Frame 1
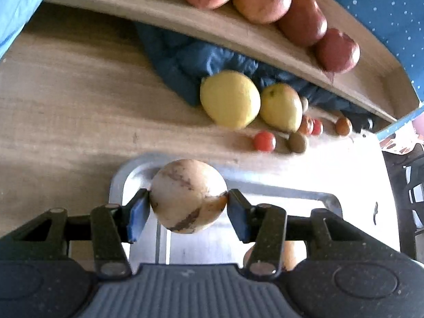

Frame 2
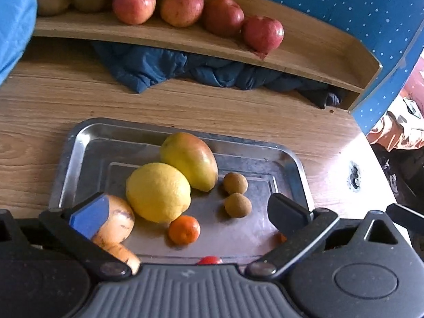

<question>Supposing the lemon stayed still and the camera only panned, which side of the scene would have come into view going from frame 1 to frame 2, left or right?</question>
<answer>Right.</answer>
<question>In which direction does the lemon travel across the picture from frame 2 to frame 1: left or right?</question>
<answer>Right.</answer>
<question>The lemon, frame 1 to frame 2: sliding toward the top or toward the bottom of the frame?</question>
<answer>Toward the bottom.</answer>
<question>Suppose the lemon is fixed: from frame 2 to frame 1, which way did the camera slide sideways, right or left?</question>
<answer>Left.</answer>
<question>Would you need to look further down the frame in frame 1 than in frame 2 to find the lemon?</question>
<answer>No.</answer>
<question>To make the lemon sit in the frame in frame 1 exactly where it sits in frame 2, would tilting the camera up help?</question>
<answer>Yes.</answer>
